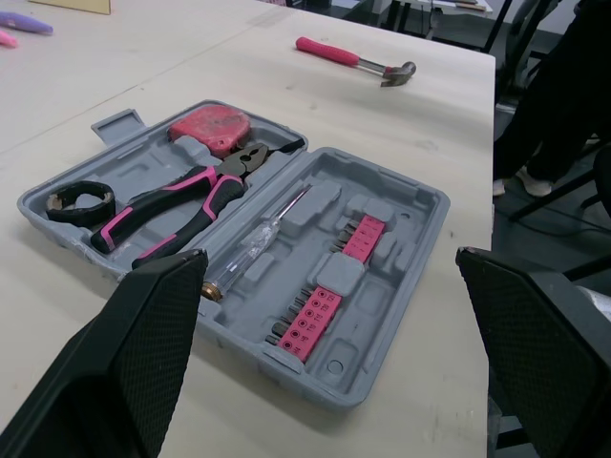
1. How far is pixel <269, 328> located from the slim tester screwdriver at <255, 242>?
Best guess: 2.4 inches.
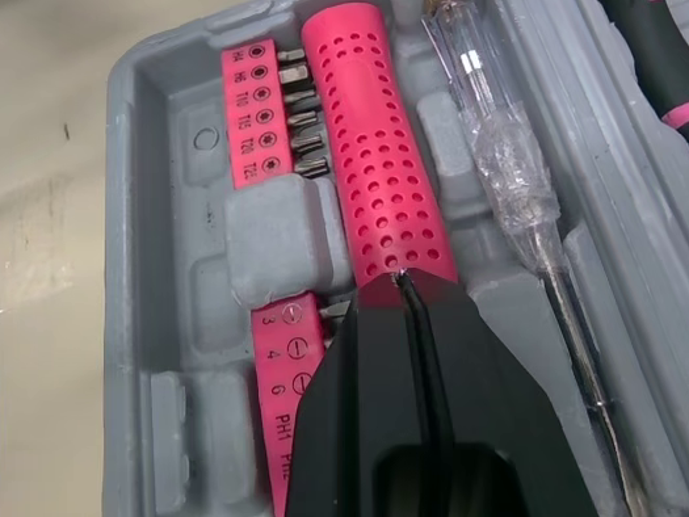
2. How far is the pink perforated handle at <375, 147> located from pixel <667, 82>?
Best guess: 2.6 inches.
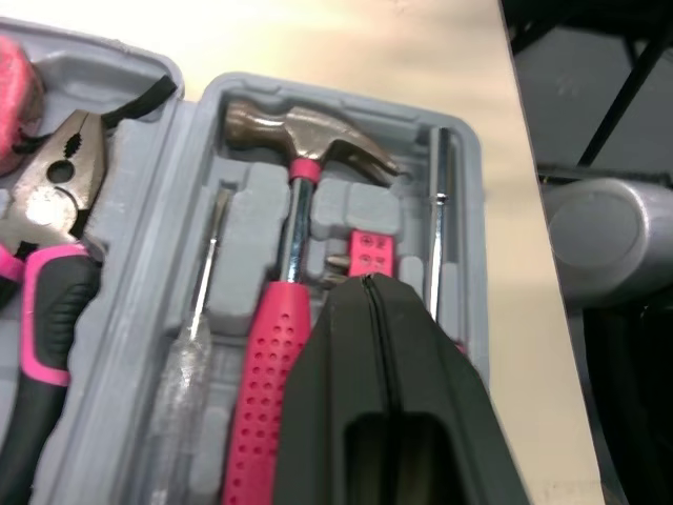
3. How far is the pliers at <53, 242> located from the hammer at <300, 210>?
Best guess: 3.4 inches.
